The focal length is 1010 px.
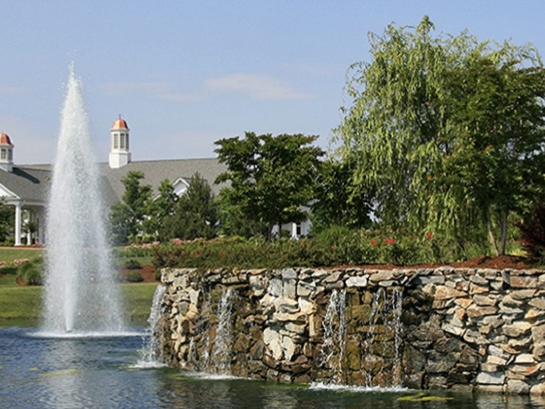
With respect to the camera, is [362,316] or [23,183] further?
[23,183]

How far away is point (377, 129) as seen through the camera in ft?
101

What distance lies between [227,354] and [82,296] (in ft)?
47.3

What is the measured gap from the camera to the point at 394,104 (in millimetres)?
30934

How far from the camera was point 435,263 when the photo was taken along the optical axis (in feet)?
71.6

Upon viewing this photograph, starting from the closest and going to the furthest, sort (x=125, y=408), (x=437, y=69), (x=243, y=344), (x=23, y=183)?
(x=125, y=408) < (x=243, y=344) < (x=437, y=69) < (x=23, y=183)

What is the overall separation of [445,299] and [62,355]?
1081cm

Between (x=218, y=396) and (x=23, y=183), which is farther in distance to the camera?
(x=23, y=183)

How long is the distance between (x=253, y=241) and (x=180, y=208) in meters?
20.3

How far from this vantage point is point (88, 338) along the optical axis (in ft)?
96.6

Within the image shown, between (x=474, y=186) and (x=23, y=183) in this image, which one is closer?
(x=474, y=186)

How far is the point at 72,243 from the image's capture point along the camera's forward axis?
1294 inches

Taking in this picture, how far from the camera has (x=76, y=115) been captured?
1304 inches

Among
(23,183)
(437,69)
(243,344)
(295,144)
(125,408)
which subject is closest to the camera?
(125,408)

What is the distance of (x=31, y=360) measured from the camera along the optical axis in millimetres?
24155

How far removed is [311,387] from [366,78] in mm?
14670

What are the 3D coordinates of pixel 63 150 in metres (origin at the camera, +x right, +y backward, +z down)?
(-6.65, -32.64, -1.74)

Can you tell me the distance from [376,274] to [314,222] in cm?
1698

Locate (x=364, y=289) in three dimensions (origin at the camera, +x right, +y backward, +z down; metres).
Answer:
(1.76, -19.13, 1.62)

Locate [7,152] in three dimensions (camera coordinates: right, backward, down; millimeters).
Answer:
(-19904, -77174, -3945)

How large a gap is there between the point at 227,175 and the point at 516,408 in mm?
24497

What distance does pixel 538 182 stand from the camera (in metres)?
22.3

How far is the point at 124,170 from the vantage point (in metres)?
78.2
